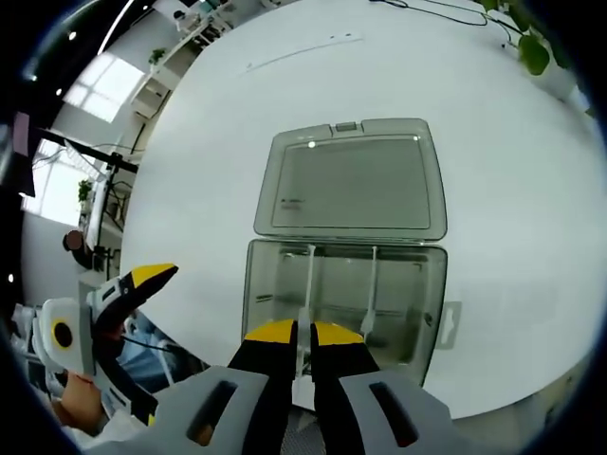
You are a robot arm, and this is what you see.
ok so the spot at <160, 232> and the spot at <142, 300>, which one is further away from the camera in this shot

The spot at <160, 232>

ok so the spot at <151, 156> and the spot at <421, 379>, which one is further away from the camera in this shot

The spot at <151, 156>

ok so the spot at <138, 249> and the spot at <261, 275>, which one is further away from the camera in this shot

The spot at <138, 249>

How far into the scene is the spot at <387, 207>, counting from the camera?

0.153m

